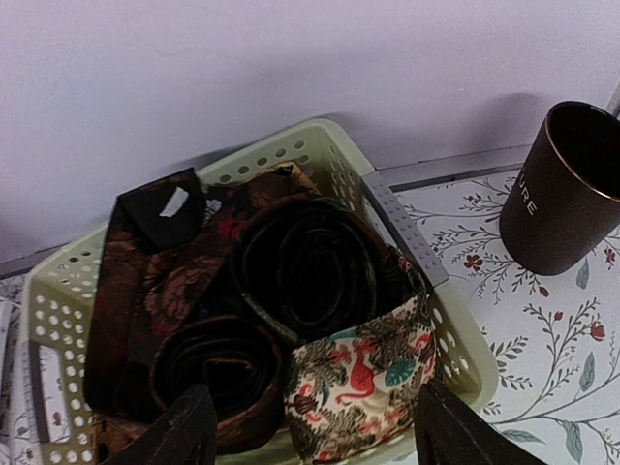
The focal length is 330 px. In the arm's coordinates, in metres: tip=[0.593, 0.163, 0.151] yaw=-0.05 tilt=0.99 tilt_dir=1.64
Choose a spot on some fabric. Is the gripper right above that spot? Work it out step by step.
Fabric: at (354, 382)
Where the gripper would land: (336, 402)
Offset right in the picture ≈ 0.009 m
Offset up in the picture ≈ 0.009 m
Picture right, in the arm's axes = (cos(yaw), sin(yaw)) = (cos(-0.05), sin(-0.05)) = (0.999, -0.050)
Picture up, in the arm's axes = (-sin(yaw), cos(yaw)) = (0.050, 0.999)
Move = offset right × picture right + offset up × picture up = 0.009 × (0.999, -0.050) + 0.009 × (0.050, 0.999) = (0.009, 0.009) m
New position = tip + move = (0.593, 0.163) + (0.009, 0.009) = (0.602, 0.172) m
Length of the move = √(0.009² + 0.009²) = 0.013 m
Lined up (within 0.02 m)? 0.013 < 0.02, so yes
